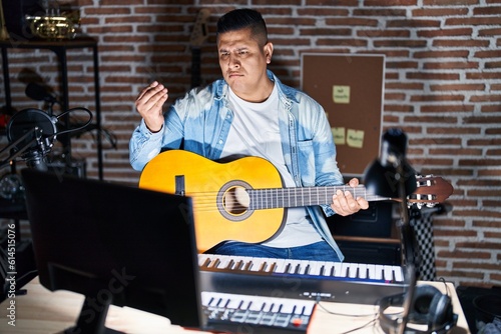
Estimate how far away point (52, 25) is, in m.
3.56
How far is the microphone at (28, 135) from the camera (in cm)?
171.7
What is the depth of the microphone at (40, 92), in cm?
367.2
